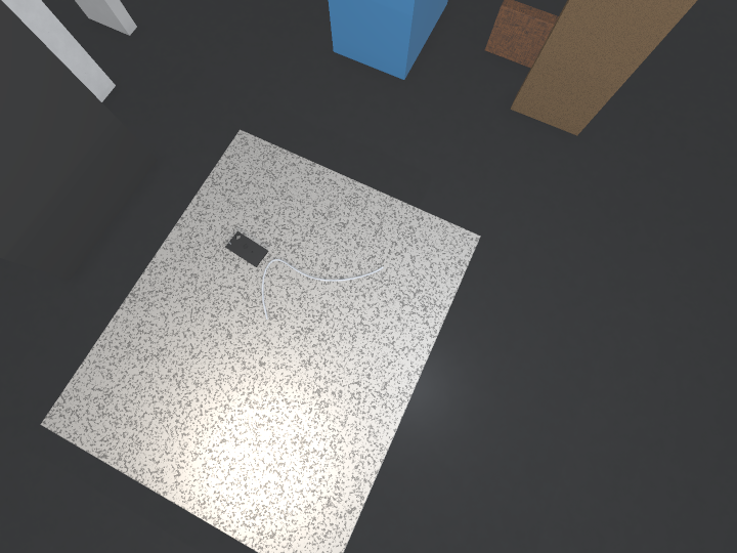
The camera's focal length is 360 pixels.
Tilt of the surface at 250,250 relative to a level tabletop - 2 deg
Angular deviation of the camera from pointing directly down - 15 deg
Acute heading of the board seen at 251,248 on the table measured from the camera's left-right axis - 33 deg
